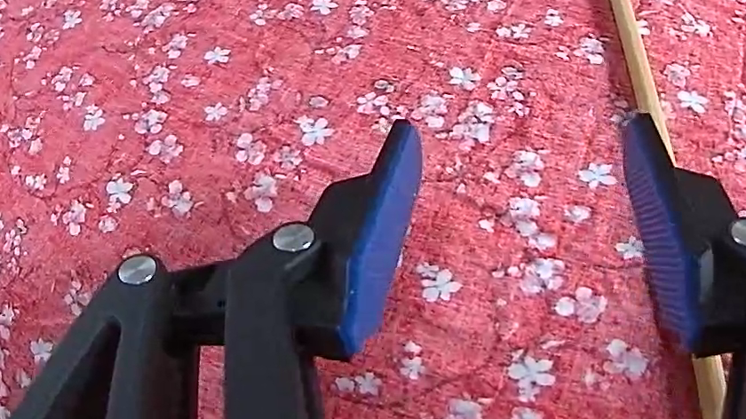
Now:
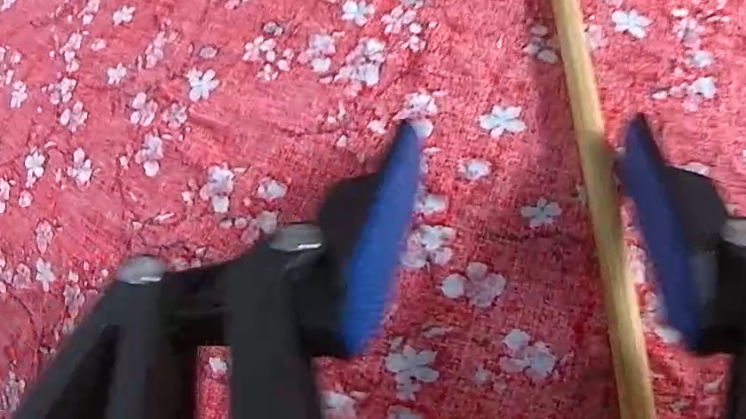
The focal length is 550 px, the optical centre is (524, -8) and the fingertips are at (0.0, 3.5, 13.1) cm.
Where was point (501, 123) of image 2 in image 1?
[597, 177]
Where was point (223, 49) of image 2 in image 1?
[334, 100]
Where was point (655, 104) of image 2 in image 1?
[714, 165]
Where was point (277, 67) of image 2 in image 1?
[392, 120]
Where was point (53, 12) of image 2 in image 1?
[131, 41]
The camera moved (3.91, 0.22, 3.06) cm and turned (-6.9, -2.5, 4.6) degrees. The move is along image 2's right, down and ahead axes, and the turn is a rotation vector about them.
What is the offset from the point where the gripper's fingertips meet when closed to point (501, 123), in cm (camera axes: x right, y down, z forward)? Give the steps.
In image 1: (597, 177)
Lens distortion: small
Corrected for the turn = (597, 177) rotated by (6.9, 2.5, -4.6) degrees = (631, 100)
Parallax in x = 631 - 501 = 130 px
Pixels from centre = 631 - 524 = 107 px
Depth = (focal length · move right - pixels from centre · move ahead) / parallax = (550 · 3.91 - 107 · 3.06) / 130 = (2150.5 - 327.42) / 130 = 1823.08 / 130 = 14.0 cm
Right of the camera = (x - centre x) · depth / focal length = (501 - 524) · 14.0 / 550 = -0.6 cm
Down from the camera = (y - centre y) · depth / focal length = (123 - (-8)) · 14.0 / 550 = 3.3 cm
Offset = (right, down, depth) - fingertips = (-0.6, 3.3, 14.0) - (0.0, 3.5, 13.1) = (-0.6, -0.2, 0.9) cm
Would closing now pinch that exact spot? maybe
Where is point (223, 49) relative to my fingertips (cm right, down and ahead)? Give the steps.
In image 1: (334, 100)
Lens distortion: too large to triangulate
Depth by eye ≈ 15.1 cm
Right of the camera ≈ -9.3 cm
Down from the camera ≈ 1.8 cm
Offset = (right, down, depth) - fingertips = (-9.3, 1.8, 15.1) - (0.0, 3.5, 13.1) = (-9.3, -1.7, 2.0) cm
Would closing now pinch that exact spot? no
